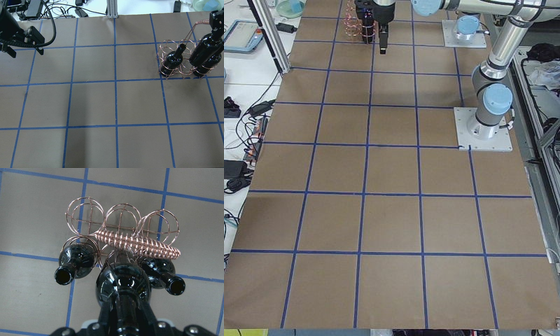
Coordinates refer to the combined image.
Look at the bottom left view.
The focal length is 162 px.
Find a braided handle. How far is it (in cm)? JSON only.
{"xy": [140, 241], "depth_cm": 16.6}
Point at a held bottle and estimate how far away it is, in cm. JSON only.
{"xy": [122, 287], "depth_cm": 17.9}
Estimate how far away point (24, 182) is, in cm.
46.1
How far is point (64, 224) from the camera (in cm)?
47.4
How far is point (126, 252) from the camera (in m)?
0.293
